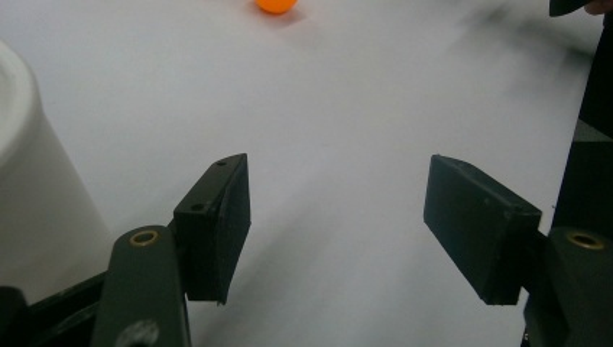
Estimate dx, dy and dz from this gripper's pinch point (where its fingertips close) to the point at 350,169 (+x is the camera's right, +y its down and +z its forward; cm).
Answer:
(1.5, -0.4, 6.5)

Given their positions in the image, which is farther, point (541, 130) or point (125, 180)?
point (541, 130)

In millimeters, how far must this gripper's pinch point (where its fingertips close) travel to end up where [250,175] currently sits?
63

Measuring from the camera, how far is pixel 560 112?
25.3cm

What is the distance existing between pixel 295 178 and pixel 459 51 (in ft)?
0.692

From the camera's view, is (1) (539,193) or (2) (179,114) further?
(1) (539,193)

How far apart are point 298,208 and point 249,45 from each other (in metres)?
0.131

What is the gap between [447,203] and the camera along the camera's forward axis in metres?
0.092

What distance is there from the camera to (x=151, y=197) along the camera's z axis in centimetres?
14.4

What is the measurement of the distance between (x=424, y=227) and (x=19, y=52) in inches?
9.62

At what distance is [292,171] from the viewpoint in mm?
168

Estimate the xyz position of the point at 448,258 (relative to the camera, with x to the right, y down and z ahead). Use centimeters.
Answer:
(7.1, 4.2, 15.7)

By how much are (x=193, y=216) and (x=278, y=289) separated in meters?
0.077

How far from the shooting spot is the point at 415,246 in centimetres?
15.7

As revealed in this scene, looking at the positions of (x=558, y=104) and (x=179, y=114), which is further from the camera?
(x=558, y=104)

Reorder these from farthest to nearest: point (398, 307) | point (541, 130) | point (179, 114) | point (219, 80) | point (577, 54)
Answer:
point (577, 54) → point (541, 130) → point (219, 80) → point (179, 114) → point (398, 307)

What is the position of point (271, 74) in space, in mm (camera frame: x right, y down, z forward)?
(-24, -66, 208)

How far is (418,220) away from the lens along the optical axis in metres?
0.167

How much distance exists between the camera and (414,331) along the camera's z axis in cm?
13.4

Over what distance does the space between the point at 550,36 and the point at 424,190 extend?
0.287 metres

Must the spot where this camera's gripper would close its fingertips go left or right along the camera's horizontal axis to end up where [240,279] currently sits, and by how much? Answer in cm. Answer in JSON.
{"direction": "left", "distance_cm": 3.8}

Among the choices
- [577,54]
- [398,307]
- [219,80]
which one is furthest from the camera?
[577,54]

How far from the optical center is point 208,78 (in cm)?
19.4

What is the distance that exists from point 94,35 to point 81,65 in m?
0.029

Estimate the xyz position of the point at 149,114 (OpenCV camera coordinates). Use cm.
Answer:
(-8.5, -3.2, 17.0)

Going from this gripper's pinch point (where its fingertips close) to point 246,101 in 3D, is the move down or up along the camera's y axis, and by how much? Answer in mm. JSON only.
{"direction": "up", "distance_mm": 45}

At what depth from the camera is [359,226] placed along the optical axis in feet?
0.517
